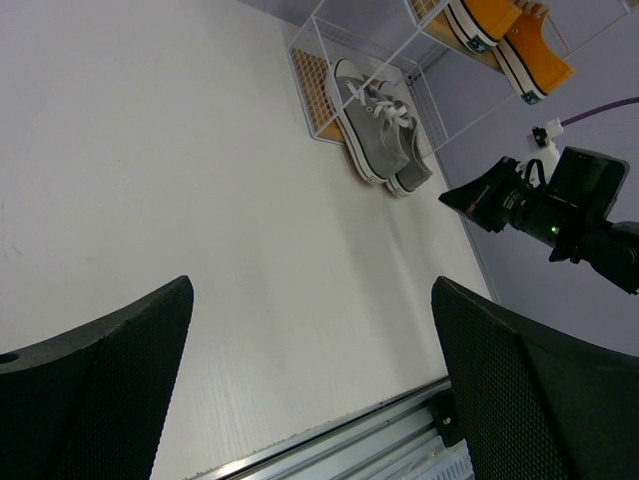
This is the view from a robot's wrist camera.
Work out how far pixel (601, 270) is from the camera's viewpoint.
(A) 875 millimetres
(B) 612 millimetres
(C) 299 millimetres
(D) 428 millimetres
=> D
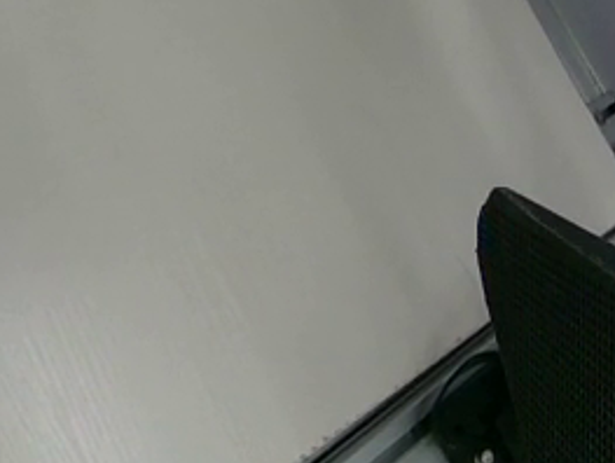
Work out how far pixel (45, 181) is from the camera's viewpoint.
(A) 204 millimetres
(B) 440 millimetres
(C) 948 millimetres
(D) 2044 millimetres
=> B
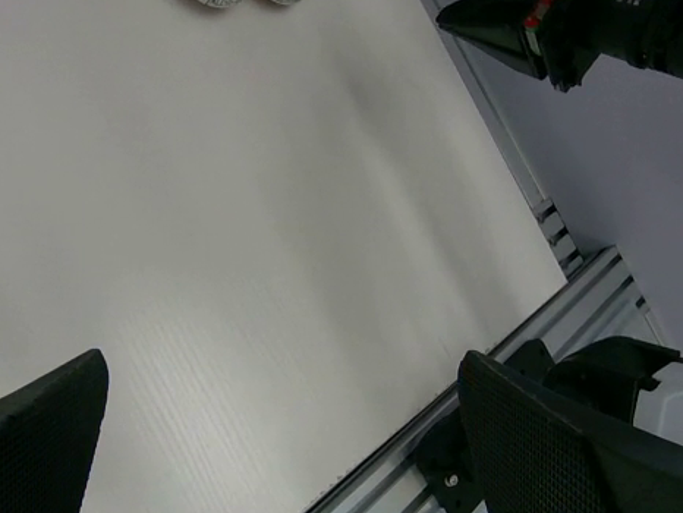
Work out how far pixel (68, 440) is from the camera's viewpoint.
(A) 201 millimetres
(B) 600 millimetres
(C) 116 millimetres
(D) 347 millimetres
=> C
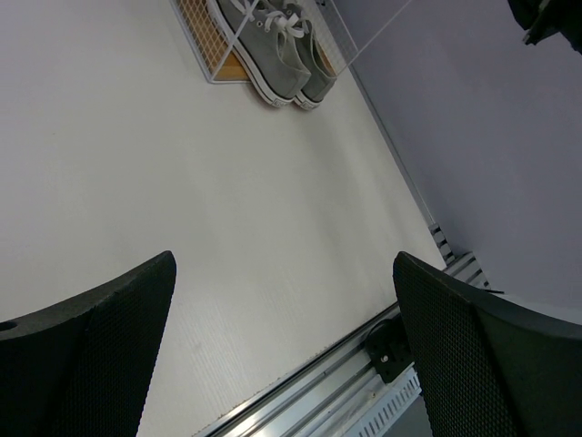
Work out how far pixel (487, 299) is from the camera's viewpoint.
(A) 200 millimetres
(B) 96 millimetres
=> B
